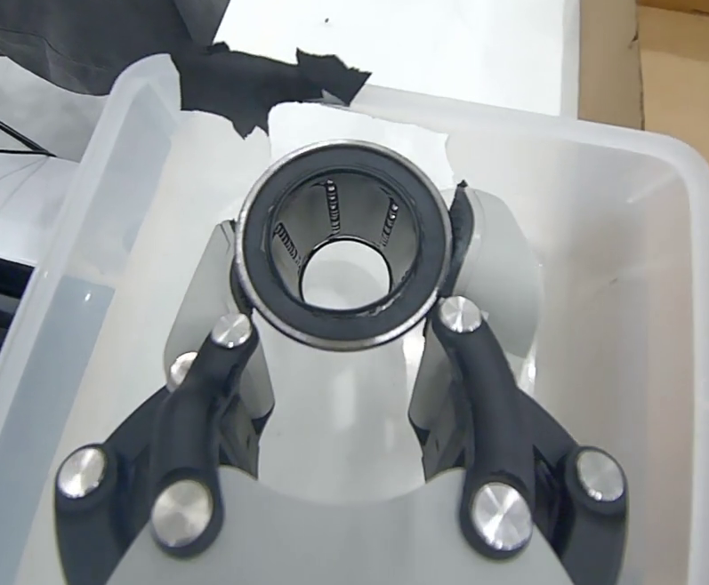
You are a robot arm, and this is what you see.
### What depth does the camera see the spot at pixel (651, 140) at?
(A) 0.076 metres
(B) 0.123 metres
(B) 0.123 metres

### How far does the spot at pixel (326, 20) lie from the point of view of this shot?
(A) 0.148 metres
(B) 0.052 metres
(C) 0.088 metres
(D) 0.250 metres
(D) 0.250 metres

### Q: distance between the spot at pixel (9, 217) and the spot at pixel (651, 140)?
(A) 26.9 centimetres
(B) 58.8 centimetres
(B) 58.8 centimetres

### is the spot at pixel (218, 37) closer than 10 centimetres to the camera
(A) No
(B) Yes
(A) No

